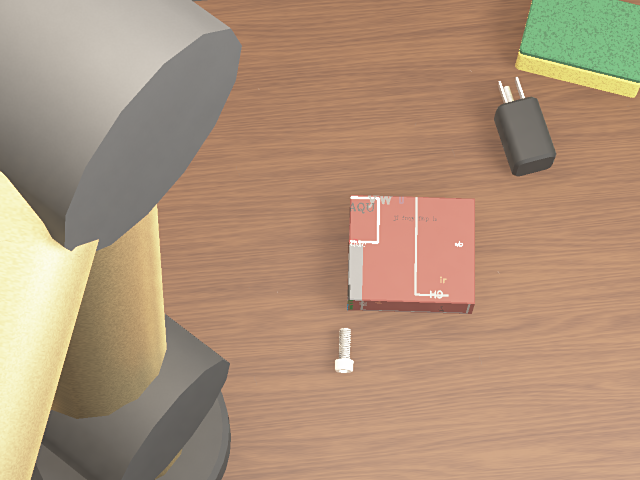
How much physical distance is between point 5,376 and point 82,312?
15.6cm

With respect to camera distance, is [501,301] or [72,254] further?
[501,301]

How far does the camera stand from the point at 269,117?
1.197 meters

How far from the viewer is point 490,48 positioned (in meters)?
1.215

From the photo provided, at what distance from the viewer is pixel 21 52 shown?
1.863 ft

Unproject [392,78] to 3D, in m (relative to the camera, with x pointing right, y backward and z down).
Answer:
(0.053, -1.207, -0.117)

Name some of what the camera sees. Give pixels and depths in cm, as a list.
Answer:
- bolt (344, 352): 113.0 cm
- plug (523, 133): 116.2 cm

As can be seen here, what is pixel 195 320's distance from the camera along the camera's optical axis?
114.7cm

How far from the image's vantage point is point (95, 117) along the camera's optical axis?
561mm

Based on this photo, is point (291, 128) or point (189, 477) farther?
point (291, 128)

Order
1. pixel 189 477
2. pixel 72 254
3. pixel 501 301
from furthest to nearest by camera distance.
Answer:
pixel 501 301, pixel 189 477, pixel 72 254

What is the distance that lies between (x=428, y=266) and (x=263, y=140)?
0.157 metres

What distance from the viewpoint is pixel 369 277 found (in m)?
1.130

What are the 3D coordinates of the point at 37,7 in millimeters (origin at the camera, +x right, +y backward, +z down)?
(-97, -572, -80)

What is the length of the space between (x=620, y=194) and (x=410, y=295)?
0.175 metres

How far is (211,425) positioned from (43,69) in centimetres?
55.2

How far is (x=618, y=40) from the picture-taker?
1182 millimetres

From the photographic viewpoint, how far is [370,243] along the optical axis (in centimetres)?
113.8
